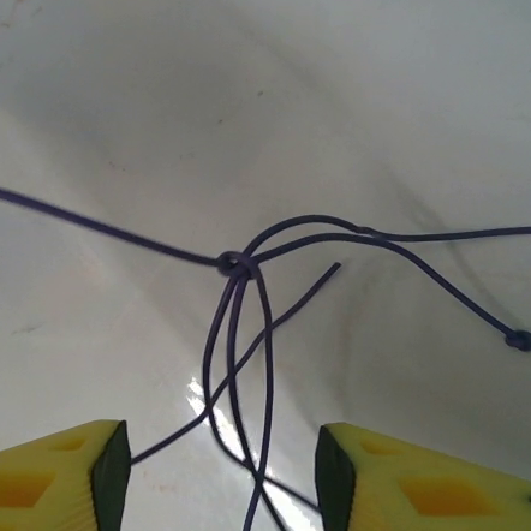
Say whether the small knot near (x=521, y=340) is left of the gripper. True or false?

False

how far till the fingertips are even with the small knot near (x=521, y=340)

1.2 inches

